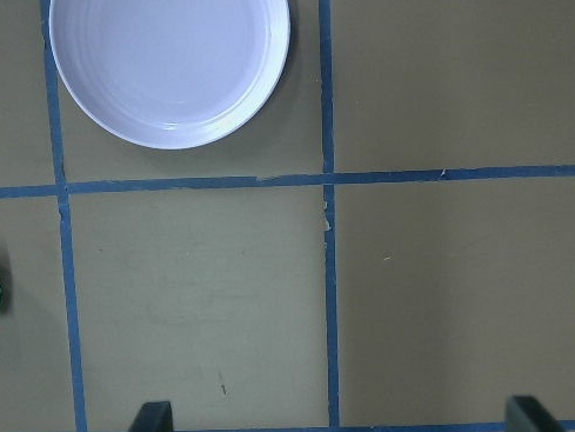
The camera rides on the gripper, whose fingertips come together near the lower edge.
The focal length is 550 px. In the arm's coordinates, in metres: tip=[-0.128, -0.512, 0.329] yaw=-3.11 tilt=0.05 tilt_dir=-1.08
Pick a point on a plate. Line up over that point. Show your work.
Plate: pixel (169, 38)
Going straight down, the gripper lands at: (318, 251)
Error right in the image ≈ -0.124 m
Error up in the image ≈ 0.191 m
Image right, in the arm's axes = (cos(yaw), sin(yaw)) = (cos(-3.11), sin(-3.11)) = (-1.000, -0.032)
Image up, in the arm's axes = (-sin(yaw), cos(yaw)) = (0.032, -1.000)
Move = error right · image right + error up · image up = -0.124 · (-1.000, -0.032) + 0.191 · (0.032, -1.000) = (0.130, -0.187) m
Goal = tip + move = (-0.128, -0.512) + (0.130, -0.187) = (0.002, -0.699) m
Distance to move = √(0.130² + (-0.187)²) = 0.228 m
Lined up to begin with (within 0.02 m)? 0.228 ≥ 0.02, so no
